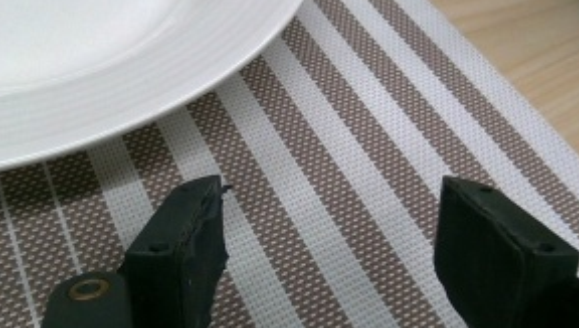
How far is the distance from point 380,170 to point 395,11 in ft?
0.269

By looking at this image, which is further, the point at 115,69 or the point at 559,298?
the point at 115,69

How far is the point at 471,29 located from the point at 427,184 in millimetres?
85

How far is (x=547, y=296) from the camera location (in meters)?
0.067

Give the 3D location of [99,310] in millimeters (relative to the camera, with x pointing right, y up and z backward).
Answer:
(-26, -20, -60)

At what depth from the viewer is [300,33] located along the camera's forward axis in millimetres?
172

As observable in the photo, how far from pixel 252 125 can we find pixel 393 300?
7.0 centimetres

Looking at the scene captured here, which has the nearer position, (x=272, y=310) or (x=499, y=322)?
(x=499, y=322)

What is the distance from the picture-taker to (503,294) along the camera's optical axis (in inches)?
2.84

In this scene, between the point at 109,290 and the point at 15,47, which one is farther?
the point at 15,47

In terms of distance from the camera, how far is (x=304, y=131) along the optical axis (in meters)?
0.145

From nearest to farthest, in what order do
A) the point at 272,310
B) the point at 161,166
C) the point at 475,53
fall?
the point at 272,310 → the point at 161,166 → the point at 475,53

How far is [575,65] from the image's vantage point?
7.06 inches

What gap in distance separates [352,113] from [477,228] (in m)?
0.078

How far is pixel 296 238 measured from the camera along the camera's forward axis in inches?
4.88

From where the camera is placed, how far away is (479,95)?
0.163 metres

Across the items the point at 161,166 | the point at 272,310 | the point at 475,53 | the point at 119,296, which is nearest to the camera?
the point at 119,296

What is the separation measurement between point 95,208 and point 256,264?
0.048 metres

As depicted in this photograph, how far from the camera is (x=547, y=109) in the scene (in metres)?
0.163

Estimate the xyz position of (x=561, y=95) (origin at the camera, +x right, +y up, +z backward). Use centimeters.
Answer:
(10.5, 2.6, -16.8)

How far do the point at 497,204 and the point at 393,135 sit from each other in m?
0.068

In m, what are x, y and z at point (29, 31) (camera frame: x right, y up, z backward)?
(-0.089, 0.045, -0.152)

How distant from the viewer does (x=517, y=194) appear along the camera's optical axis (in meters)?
0.140
